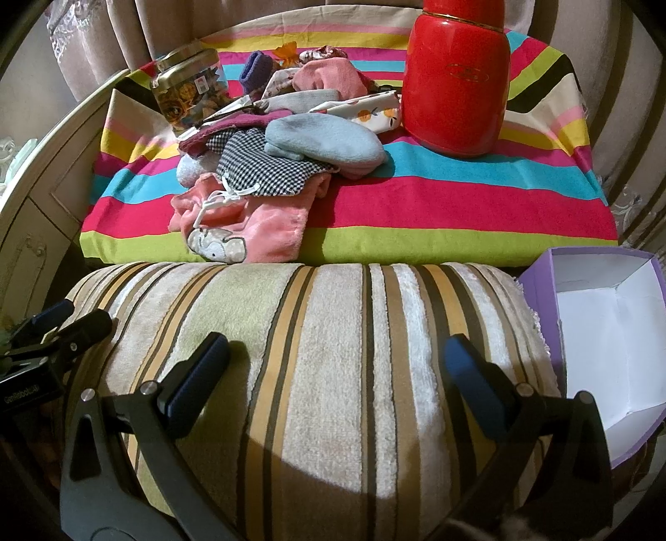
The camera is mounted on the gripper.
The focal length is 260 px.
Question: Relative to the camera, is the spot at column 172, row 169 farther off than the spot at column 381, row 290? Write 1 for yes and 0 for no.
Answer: 1

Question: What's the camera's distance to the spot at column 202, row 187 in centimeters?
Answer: 21.4

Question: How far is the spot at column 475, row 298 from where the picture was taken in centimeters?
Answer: 13.5

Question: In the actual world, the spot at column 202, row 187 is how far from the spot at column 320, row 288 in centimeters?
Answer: 16.4

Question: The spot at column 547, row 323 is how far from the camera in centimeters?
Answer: 16.1

